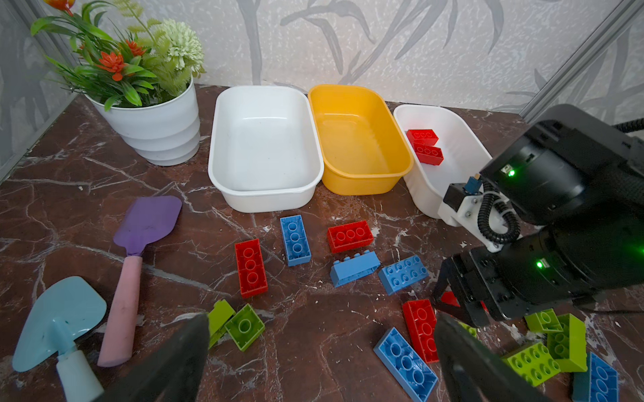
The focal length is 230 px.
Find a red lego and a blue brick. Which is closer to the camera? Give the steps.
Red lego: pixel (253, 285), depth ≈ 28.3 cm
Blue brick: pixel (408, 271), depth ≈ 32.2 cm
Compare the depths: 28.3 < 32.2
Closer: red lego
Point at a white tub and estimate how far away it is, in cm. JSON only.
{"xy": [265, 162], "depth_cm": 41.5}
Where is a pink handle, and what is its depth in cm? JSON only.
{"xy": [115, 355], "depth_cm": 22.0}
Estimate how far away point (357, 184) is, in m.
0.366
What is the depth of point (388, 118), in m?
0.451
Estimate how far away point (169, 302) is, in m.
0.273
